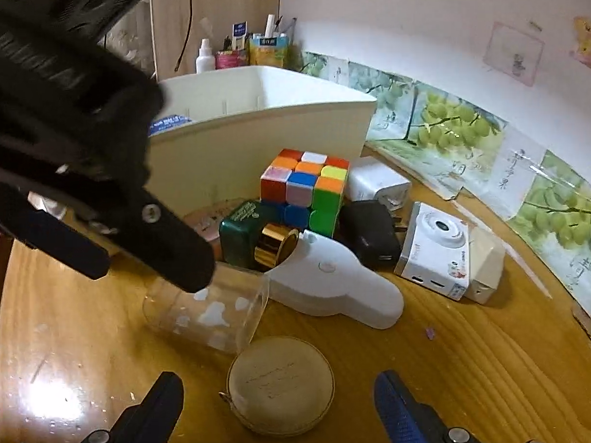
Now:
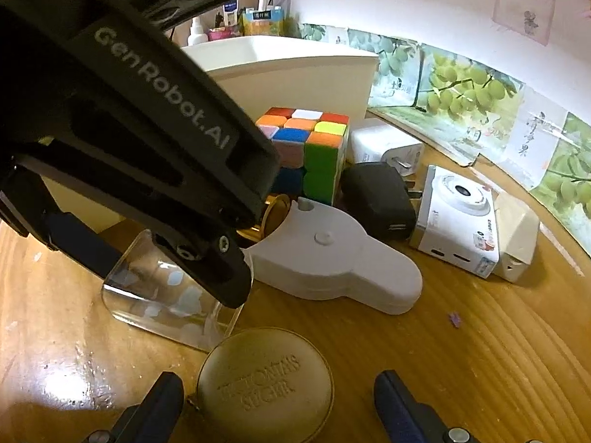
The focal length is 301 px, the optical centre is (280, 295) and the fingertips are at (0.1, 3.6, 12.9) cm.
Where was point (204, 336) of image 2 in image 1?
[233, 342]
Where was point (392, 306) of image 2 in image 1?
[379, 322]
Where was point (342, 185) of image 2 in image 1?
[340, 220]
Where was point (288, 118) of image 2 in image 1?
[298, 161]
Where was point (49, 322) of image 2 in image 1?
[80, 326]
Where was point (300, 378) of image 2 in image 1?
[309, 374]
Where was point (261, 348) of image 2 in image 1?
[277, 352]
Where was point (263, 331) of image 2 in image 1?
[278, 339]
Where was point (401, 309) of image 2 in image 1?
[386, 324]
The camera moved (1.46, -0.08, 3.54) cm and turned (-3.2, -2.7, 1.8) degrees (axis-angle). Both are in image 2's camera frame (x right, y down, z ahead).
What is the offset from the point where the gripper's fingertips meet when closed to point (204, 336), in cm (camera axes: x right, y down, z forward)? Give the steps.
Same point in image 1: (233, 342)
Lens distortion: small
With the camera's turn undone = (233, 342) rotated by (3.2, 2.7, -1.8) degrees = (249, 326)
Disparity in x = 249 − 204 = 45 px
Pixels from centre = 249 − 280 = -31 px
Depth = (focal length × move right − pixels from centre × move ahead) ÷ disparity = (301 × 1.46 − (-31) × 3.54) ÷ 45 = (439.46 − (-109.74)) ÷ 45 = 549.2 ÷ 45 = 12.2 cm
Right of the camera = (x − centre x) × depth ÷ focal length = (204 − 280) × 12.2 ÷ 301 = -3.1 cm
Down from the camera = (y − centre y) × depth ÷ focal length = (336 − 295) × 12.2 ÷ 301 = 1.7 cm
Offset = (right, down, depth) − fingertips = (-3.1, 1.7, 12.2) − (0.1, 3.6, 12.9) = (-3.2, -1.9, -0.7) cm
Between the fingers? no
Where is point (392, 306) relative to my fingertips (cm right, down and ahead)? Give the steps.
Same point in image 1: (379, 322)
Lens distortion: small
With the camera's turn undone = (379, 322) rotated by (3.2, 2.7, -1.8) degrees = (395, 302)
Disparity in y = 302 − 306 = -4 px, too small to triangulate
Estimated depth ≈ 13.7 cm
Right of the camera ≈ 5.4 cm
Down from the camera ≈ 0.5 cm
Offset = (right, down, depth) − fingertips = (5.4, 0.5, 13.7) − (0.1, 3.6, 12.9) = (5.3, -3.1, 0.8) cm
Between the fingers? no
